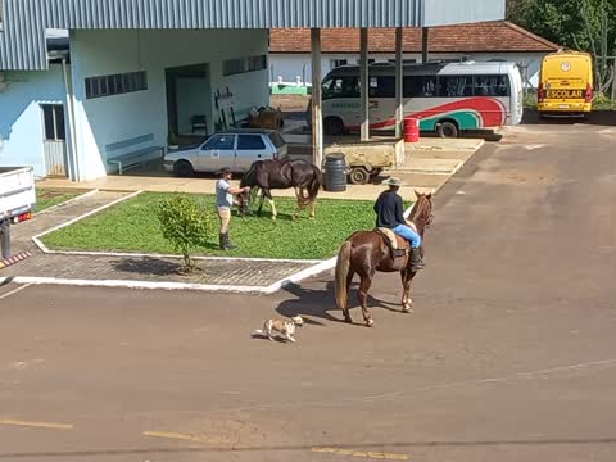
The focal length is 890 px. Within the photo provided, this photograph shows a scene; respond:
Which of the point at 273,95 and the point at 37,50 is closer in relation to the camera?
the point at 37,50

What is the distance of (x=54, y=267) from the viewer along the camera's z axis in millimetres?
16019

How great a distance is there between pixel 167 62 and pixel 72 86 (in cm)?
513

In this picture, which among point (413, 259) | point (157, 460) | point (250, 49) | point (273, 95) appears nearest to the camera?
point (157, 460)

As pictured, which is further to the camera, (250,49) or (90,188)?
(250,49)

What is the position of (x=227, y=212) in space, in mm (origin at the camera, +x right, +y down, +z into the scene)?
(-1465, -340, 16405)

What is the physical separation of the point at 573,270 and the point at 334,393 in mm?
6730

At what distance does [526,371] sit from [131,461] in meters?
4.74

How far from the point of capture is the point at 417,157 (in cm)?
2778

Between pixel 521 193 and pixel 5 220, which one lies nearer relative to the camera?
pixel 5 220

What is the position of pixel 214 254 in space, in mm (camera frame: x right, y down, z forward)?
(-1706, 436, 16475)

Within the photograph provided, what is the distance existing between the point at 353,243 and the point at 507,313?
2.60 meters

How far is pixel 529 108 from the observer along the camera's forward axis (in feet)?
137

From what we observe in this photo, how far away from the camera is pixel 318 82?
23.0m

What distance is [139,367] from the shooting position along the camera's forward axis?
36.1 feet

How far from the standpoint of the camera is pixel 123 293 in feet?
47.3

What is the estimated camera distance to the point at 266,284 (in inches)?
572

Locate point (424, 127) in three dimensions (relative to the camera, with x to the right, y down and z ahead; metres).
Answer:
(4.20, -3.73, 32.24)

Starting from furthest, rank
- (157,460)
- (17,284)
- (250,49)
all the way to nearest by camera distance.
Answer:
(250,49) → (17,284) → (157,460)

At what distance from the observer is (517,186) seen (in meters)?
23.3

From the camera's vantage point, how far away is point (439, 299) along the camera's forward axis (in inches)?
539

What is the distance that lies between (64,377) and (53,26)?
15.0m

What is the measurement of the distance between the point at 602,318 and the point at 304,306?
4.32 metres
